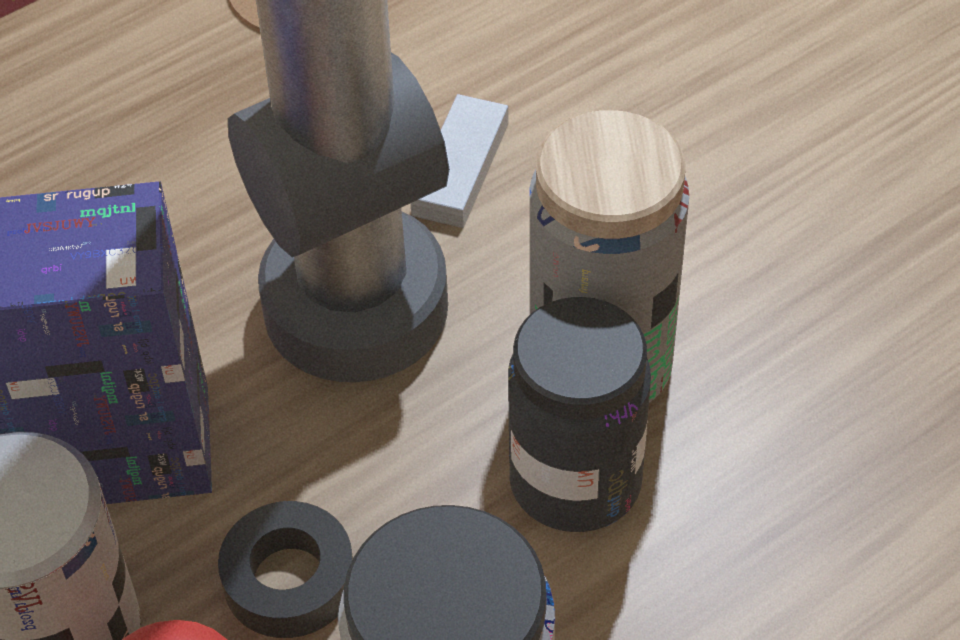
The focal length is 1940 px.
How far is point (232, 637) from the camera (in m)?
0.870
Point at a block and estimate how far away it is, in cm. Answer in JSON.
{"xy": [468, 159], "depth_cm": 102.0}
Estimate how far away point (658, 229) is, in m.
0.836
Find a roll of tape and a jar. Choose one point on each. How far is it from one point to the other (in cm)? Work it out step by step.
Roll of tape: at (273, 537), depth ≈ 88.6 cm
Jar: at (612, 223), depth ≈ 82.1 cm
Gap in the image plane ≈ 20.5 cm
Depth gap = 88.6 - 82.1 = 6.5 cm
Total distance = √(gap in the image plane² + depth gap²) = √(20.5² + 6.5²) = 21.5 cm
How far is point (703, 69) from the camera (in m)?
1.078
